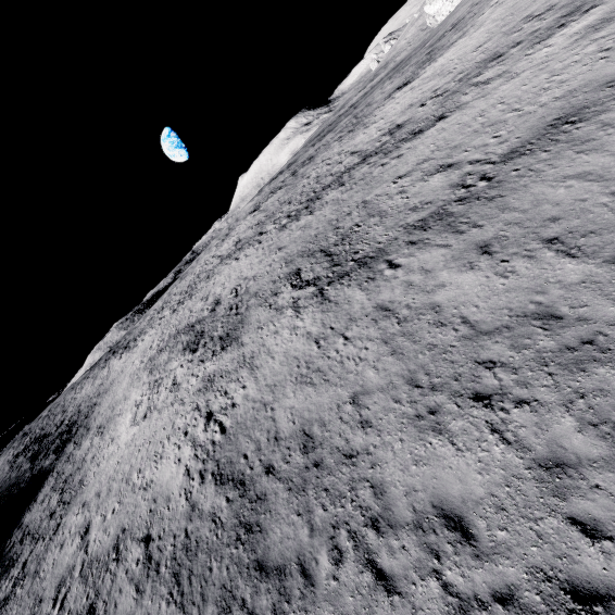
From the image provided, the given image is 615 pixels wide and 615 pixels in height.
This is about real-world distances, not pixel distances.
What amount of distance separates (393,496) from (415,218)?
13.2 meters

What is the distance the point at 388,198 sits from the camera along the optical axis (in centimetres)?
2159

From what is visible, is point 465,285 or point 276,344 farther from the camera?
point 276,344

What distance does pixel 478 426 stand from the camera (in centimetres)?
860

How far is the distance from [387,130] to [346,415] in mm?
29466

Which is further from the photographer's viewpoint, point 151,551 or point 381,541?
point 151,551

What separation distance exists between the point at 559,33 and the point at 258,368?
25.8 m

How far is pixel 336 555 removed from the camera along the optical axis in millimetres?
8857

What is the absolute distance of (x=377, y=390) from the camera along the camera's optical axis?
11631 millimetres

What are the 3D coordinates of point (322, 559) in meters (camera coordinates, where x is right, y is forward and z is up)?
(0.39, 9.04, -6.45)

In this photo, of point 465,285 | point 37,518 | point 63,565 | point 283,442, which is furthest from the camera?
point 37,518

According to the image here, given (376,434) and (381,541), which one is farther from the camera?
(376,434)

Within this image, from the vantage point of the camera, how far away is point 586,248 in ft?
32.3

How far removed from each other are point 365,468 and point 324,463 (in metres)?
1.63

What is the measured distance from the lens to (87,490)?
83.1 ft

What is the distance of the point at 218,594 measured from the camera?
34.3 ft

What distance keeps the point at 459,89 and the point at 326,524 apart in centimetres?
2926

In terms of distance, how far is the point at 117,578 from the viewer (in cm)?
1452

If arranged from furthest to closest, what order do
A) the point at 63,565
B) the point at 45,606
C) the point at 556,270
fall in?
1. the point at 63,565
2. the point at 45,606
3. the point at 556,270

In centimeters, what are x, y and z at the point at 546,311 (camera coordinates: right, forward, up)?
(659, 943, -9)

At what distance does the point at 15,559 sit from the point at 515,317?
35.8 m

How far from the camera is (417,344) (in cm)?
1176

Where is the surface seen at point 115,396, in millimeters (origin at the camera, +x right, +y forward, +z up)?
(-23368, 43323, -10757)
